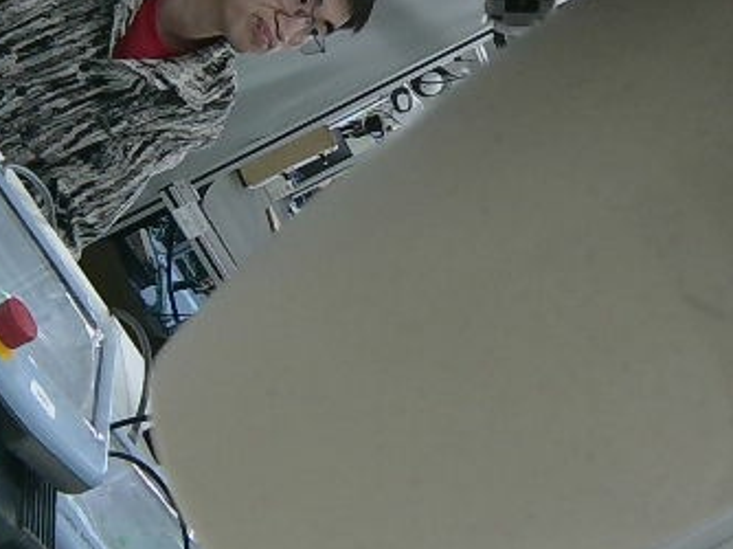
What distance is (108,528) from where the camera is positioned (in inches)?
32.46

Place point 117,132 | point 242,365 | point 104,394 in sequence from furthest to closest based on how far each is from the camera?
point 117,132, point 104,394, point 242,365

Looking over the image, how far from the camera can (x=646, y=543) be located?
11.1 cm

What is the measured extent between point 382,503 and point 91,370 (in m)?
0.664

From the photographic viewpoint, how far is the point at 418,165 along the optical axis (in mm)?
115

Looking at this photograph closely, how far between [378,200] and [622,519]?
0.144 ft

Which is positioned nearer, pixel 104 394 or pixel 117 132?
pixel 104 394

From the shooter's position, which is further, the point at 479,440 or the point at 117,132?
the point at 117,132

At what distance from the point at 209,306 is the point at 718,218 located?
0.213 feet

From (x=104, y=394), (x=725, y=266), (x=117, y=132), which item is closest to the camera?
(x=725, y=266)

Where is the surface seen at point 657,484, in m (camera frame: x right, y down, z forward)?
(0.031, 0.022, 0.108)

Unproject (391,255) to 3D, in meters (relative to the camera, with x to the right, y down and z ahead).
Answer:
(0.003, -0.002, 0.114)

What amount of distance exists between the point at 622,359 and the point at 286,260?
4.2cm

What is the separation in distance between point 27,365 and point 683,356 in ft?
1.905

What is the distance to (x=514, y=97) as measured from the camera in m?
0.109

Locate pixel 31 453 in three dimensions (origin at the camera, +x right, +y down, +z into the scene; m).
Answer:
(-0.199, 0.106, 0.632)

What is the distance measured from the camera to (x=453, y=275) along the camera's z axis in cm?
11.1

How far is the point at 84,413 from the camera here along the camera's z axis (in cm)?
69.5

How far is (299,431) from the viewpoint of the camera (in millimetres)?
122

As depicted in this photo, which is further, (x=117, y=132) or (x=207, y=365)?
(x=117, y=132)

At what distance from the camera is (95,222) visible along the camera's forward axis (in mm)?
1329

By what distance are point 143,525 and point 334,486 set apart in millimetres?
821

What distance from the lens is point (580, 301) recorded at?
0.105 meters
